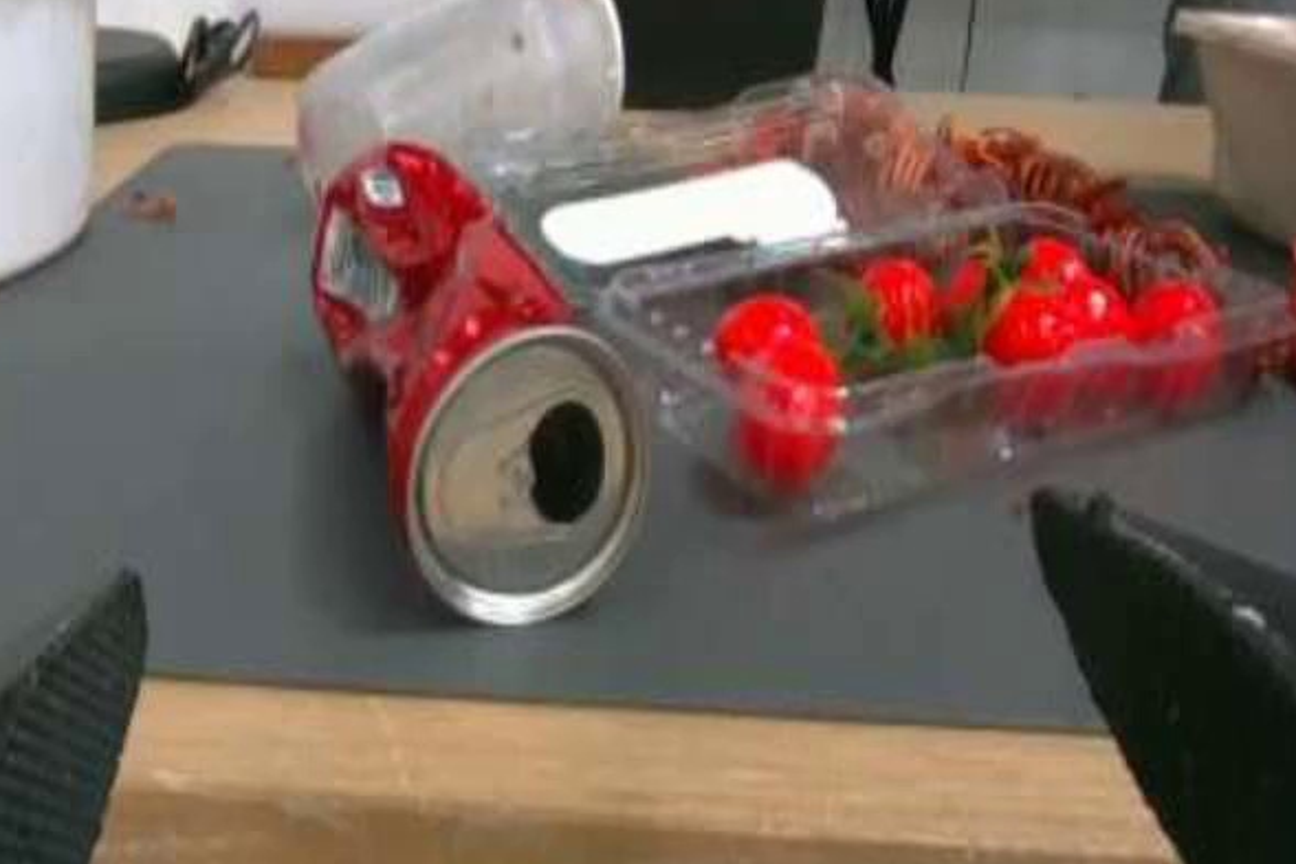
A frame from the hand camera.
[request] Determine whether the crushed red drink can at (511,410) is narrower than 1in. Answer yes or no.
[reply] No
[request] Need to know how long the crushed red drink can at (511,410) is before moving on.
[reply] 5.3in
[request] Give me the range from the camera to the crushed red drink can at (511,410).
[reply] 8.7in
